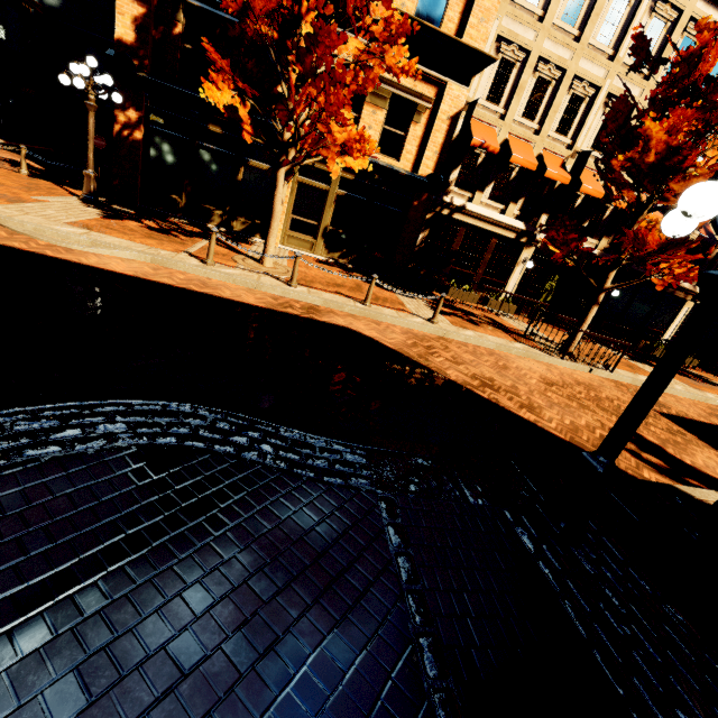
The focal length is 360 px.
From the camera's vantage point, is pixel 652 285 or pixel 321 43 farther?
pixel 652 285

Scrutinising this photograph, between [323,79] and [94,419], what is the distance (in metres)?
7.74

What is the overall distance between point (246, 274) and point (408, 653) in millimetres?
8278

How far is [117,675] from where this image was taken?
169cm

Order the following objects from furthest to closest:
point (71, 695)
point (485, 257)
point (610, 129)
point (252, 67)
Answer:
point (485, 257), point (610, 129), point (252, 67), point (71, 695)

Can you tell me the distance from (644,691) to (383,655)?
5.98 ft

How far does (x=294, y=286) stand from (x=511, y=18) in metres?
12.5

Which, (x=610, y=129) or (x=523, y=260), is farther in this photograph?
(x=523, y=260)

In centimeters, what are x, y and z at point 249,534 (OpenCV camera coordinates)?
(-78, 126, 257)

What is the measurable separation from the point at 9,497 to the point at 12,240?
660 centimetres

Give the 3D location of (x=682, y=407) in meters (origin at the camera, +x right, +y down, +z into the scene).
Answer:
(9.55, 1.44, 10.59)

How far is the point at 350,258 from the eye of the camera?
14.6m

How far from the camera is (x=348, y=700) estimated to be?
1.87 m

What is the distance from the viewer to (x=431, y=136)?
13062 mm

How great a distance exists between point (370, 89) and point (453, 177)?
7.43 metres

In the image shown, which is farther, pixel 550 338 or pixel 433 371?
pixel 550 338

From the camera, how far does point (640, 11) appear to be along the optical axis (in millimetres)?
12781

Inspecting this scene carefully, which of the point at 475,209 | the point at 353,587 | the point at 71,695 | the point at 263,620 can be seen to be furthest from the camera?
the point at 475,209

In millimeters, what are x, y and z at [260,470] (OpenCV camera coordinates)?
(-880, 1001, 3219)

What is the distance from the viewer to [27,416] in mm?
3016

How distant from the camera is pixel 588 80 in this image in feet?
44.2

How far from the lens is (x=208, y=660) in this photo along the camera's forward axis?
6.04 feet

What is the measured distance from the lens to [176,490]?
9.23 ft
